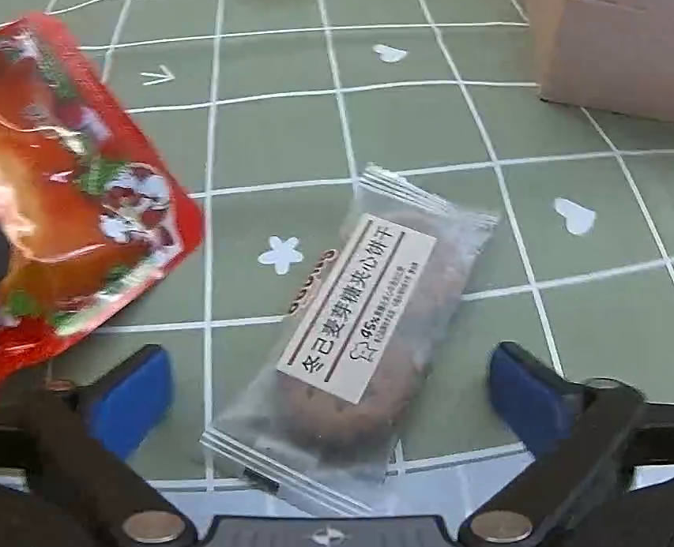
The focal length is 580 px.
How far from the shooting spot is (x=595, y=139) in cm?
21.0

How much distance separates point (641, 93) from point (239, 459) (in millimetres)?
204

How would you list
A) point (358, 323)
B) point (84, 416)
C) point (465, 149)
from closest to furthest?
1. point (84, 416)
2. point (358, 323)
3. point (465, 149)

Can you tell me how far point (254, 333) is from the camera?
0.171 m

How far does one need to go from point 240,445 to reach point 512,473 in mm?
73

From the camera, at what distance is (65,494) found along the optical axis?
0.067 meters

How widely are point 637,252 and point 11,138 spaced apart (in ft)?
0.662

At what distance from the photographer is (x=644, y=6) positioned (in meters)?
0.180

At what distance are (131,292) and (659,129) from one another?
0.690 ft

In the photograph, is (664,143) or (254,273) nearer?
(254,273)

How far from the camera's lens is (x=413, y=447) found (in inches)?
6.00

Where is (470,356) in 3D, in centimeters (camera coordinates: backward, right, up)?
(-16.6, 3.8, -2.4)

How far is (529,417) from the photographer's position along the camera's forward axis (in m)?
0.115

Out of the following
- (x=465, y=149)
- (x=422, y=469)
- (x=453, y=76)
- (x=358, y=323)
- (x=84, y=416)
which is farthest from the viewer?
(x=453, y=76)

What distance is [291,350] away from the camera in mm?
168

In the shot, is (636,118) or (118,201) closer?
(118,201)

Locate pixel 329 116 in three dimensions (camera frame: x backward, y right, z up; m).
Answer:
(-0.219, -0.003, 0.060)

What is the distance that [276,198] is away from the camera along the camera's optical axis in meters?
0.197

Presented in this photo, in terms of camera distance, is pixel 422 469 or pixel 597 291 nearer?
pixel 422 469

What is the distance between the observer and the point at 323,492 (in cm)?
14.7

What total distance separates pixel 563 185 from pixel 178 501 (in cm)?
16.2

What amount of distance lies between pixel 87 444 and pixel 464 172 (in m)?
0.161

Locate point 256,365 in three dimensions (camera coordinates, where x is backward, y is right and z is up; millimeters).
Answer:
(-166, -23, -26)
